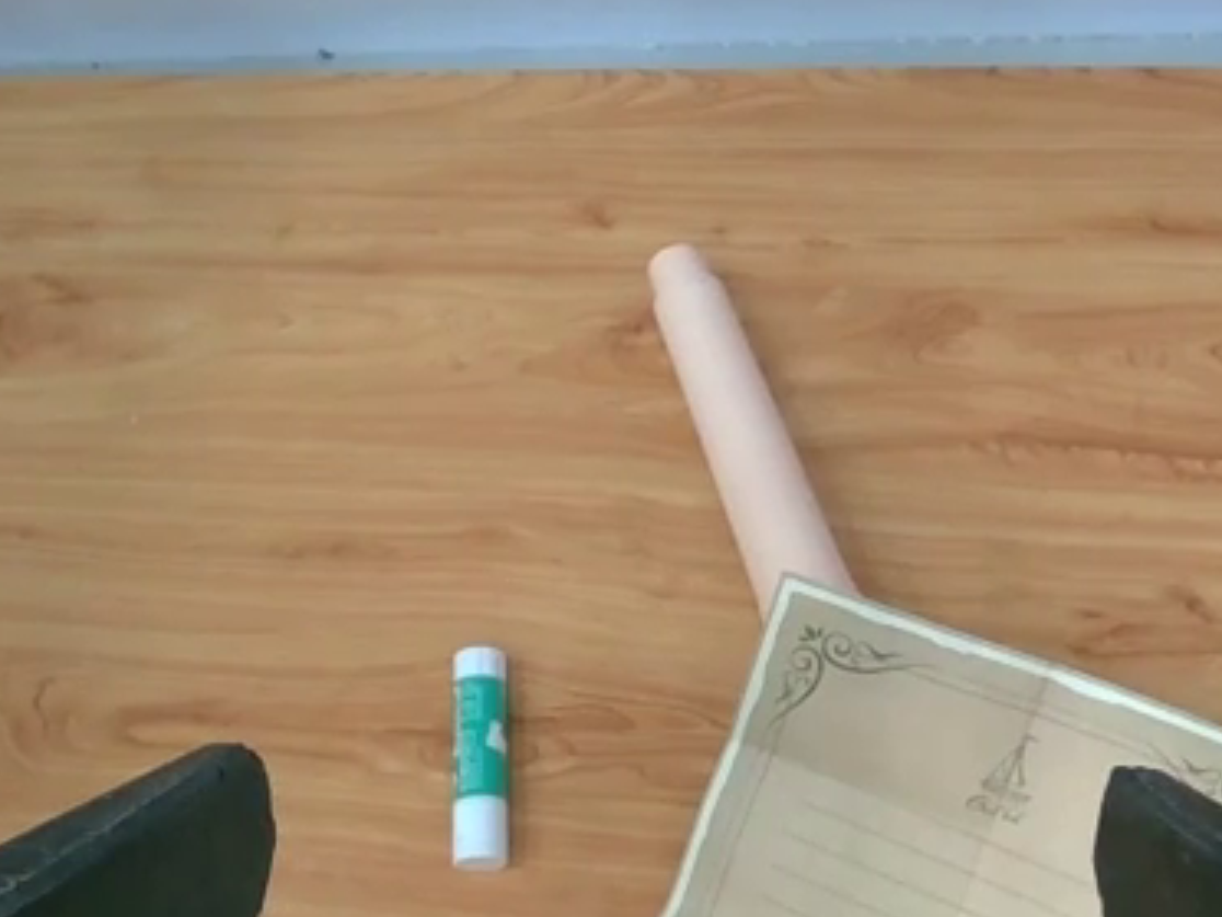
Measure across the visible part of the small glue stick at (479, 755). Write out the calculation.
True span ≈ 8.3 cm
Opposite edges: (479, 649), (479, 869)
Apparent span = 869 - 649 = 220 px
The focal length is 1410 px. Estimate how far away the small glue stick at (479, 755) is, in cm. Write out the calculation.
Distance = focal length * true span / apparent span = 1410 * 8.3 / 220 = 53.2 cm
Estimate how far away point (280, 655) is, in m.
0.56
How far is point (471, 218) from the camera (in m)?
0.64
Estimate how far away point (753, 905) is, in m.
0.49
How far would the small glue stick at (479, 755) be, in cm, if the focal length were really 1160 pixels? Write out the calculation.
Distance = focal length * true span / apparent span = 1160 * 8.3 / 220 = 43.8 cm
